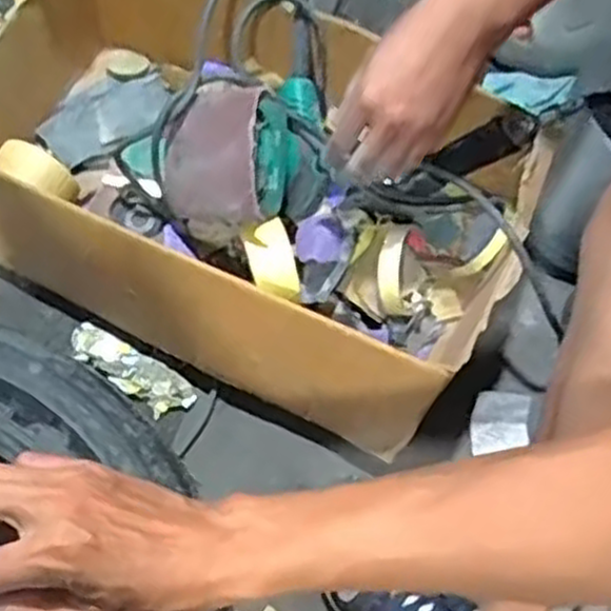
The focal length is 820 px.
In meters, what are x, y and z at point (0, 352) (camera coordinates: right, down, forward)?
(-0.237, 0.036, 0.618)

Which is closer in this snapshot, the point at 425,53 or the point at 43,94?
the point at 425,53

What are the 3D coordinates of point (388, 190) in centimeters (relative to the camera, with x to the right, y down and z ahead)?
(7.2, -10.0, 77.4)

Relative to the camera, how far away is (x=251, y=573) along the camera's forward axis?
380 millimetres

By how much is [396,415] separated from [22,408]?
1.000ft

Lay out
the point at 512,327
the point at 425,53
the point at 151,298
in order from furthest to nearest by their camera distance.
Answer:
the point at 512,327 → the point at 151,298 → the point at 425,53

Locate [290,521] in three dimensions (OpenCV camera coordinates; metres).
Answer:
(-0.007, 0.106, 0.391)

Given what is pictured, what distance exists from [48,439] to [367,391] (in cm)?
26.1

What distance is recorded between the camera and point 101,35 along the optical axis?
89.9 cm

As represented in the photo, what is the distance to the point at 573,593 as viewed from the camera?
375mm

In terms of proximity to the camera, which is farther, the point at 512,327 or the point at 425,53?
the point at 512,327

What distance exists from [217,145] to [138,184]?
151 millimetres

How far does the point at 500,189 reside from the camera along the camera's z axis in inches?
32.01

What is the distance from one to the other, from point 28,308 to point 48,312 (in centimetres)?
2.1

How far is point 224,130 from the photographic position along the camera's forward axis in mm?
694

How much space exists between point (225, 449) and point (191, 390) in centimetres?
6.5

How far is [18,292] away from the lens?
797mm

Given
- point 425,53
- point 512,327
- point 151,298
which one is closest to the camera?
point 425,53

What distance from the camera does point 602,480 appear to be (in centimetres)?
36.5

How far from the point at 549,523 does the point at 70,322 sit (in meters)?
0.54

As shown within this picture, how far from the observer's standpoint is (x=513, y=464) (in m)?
0.38

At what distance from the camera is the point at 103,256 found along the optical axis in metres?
0.70

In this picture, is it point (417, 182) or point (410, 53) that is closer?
point (410, 53)
